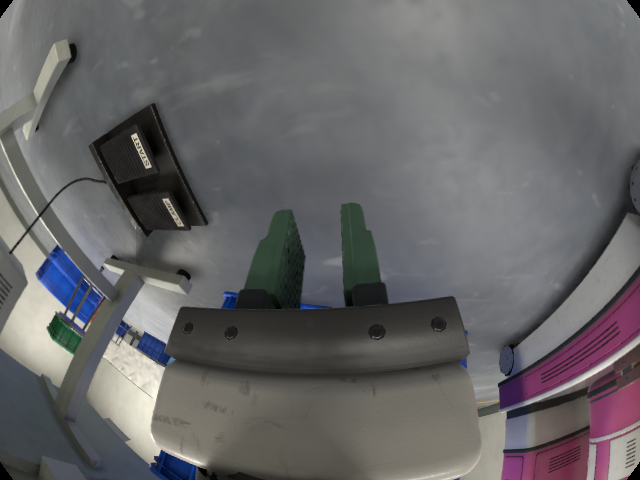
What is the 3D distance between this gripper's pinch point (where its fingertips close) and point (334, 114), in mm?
209

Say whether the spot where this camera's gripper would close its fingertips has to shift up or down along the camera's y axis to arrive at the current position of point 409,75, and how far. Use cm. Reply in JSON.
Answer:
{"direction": "up", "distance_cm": 18.7}

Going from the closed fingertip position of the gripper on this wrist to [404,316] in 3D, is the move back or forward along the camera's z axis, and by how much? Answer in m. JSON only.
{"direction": "back", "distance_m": 0.071}

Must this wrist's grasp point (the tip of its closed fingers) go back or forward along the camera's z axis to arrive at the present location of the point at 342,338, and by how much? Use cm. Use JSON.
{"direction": "back", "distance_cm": 7.2}

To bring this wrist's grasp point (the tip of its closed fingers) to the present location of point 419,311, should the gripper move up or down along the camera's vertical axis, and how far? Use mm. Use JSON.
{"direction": "down", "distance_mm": 24}

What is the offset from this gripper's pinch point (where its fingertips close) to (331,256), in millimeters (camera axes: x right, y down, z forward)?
(22, 36, 330)

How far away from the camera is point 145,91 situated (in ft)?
0.888

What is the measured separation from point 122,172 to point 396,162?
0.518m

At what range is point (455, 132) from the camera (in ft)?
0.798

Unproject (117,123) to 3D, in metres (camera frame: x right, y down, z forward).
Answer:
(-0.431, -0.248, 0.322)

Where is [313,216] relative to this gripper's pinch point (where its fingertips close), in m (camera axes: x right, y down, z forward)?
(-0.012, -0.036, 0.268)

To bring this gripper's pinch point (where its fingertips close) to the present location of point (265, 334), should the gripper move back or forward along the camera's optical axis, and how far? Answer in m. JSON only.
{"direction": "back", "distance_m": 0.068}

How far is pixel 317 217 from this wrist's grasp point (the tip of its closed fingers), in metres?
0.269

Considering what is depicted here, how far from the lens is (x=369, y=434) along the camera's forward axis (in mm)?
39

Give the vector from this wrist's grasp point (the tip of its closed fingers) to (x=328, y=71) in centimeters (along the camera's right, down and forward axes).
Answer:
(0.9, -19.7, 9.9)

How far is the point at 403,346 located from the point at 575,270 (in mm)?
646

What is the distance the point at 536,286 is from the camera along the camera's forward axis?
384mm

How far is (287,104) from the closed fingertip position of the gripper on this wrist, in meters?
0.227

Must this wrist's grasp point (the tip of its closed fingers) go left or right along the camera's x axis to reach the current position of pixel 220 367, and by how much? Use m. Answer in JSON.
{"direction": "left", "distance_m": 0.031}

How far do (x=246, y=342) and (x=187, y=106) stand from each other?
1.252ft
